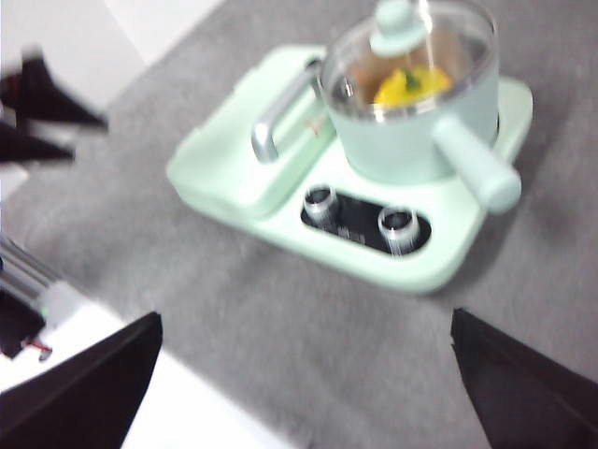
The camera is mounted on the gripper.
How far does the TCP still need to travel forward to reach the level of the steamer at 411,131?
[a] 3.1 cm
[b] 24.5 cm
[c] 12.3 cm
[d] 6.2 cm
b
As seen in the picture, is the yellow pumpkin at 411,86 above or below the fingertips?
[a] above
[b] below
a
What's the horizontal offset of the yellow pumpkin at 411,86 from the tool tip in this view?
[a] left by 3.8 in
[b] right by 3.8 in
b
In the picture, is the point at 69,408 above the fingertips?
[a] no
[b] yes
a
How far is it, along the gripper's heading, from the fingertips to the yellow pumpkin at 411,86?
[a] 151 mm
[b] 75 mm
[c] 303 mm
c
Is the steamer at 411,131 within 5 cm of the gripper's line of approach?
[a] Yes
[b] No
b
